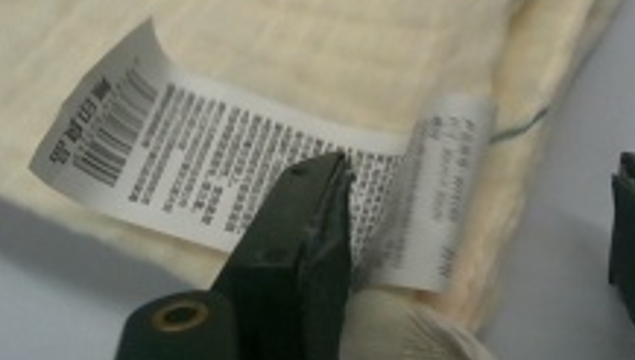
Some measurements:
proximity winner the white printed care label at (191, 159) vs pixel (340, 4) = the white printed care label at (191, 159)
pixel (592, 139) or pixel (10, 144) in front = pixel (592, 139)
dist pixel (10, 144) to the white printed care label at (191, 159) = 0.047 metres
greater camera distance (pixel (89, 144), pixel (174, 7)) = pixel (174, 7)
